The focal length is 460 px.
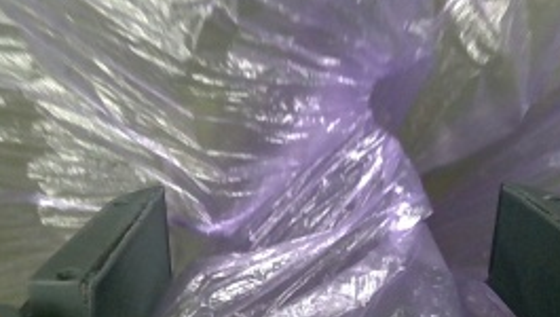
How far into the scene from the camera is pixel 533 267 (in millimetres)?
83

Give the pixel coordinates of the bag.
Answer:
[267,81]

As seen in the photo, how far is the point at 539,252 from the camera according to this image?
81 mm

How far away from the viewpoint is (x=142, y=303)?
3.28 inches

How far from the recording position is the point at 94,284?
64mm

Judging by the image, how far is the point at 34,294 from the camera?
0.06m

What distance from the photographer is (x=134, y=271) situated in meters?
0.08

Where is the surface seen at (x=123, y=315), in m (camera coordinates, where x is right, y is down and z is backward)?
(-0.025, 0.026, -0.074)

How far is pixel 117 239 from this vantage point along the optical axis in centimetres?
7.6

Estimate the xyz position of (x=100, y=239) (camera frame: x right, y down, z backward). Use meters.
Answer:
(-0.029, 0.013, -0.075)

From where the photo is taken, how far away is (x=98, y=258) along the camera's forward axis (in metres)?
0.07
